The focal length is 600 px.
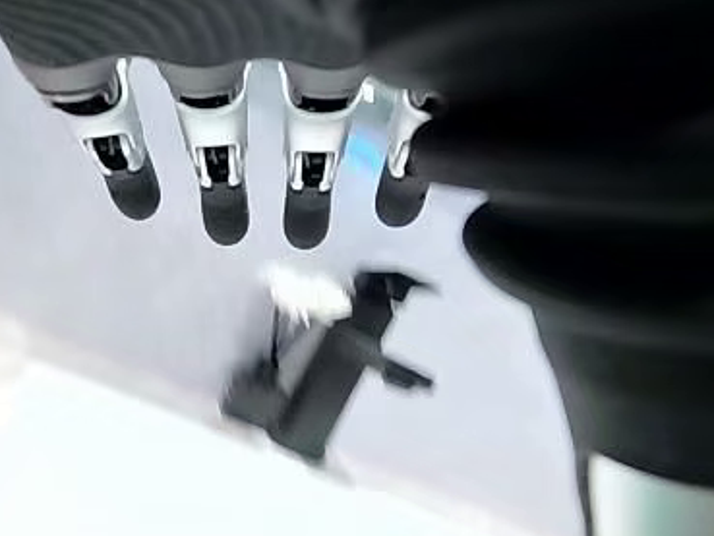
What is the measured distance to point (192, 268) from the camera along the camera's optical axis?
0.538 metres

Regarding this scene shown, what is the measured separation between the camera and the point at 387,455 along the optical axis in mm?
629

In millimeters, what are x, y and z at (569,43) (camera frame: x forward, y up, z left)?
(63, 21, -20)

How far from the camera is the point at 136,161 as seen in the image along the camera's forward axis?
14.5 centimetres

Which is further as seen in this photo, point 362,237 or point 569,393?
point 362,237

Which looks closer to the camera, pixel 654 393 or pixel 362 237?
pixel 654 393

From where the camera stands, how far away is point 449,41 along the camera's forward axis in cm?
6.8

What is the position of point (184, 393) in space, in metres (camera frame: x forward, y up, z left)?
(0.547, -0.119, 0.163)

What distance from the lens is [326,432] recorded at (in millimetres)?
526

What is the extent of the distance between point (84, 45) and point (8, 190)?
464mm

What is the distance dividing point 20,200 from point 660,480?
51.7 cm

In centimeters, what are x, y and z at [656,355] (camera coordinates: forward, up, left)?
(8.4, -1.2, -3.9)

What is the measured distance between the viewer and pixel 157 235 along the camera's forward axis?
1.716 ft

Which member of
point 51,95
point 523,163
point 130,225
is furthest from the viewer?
point 130,225

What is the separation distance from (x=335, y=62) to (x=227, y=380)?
50.2 cm

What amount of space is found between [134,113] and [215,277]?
41.8 cm

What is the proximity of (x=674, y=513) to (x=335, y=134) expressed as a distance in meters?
0.099

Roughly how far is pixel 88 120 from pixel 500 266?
0.092 m

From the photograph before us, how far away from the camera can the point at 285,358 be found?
0.539 m

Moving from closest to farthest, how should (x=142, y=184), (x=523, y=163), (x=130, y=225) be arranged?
(x=523, y=163) < (x=142, y=184) < (x=130, y=225)

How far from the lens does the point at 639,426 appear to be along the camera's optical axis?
0.085 meters

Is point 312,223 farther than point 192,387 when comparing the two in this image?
No

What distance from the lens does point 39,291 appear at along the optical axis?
49.0 cm
